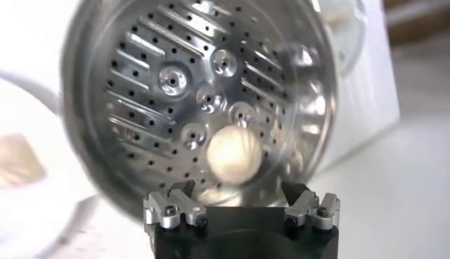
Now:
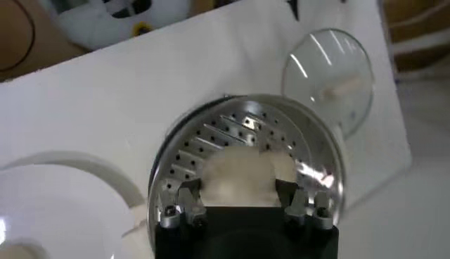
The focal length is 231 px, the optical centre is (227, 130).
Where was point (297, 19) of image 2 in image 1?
out of view
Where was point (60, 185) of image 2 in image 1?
out of view
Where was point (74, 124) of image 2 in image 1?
out of view
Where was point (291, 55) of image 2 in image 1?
out of view
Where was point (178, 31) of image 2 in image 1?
out of view
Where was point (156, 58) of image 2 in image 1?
out of view
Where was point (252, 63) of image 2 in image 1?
out of view
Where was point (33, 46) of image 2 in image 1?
out of view
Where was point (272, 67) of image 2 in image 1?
out of view
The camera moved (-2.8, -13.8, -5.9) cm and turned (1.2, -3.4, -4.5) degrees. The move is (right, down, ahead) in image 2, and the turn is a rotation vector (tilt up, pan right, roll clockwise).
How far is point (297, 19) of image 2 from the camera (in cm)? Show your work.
Same point in image 1: out of view, so can't triangulate
Depth ≈ 54.3 cm
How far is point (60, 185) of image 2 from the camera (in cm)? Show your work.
Same point in image 1: out of view, so can't triangulate
Depth ≈ 40.9 cm
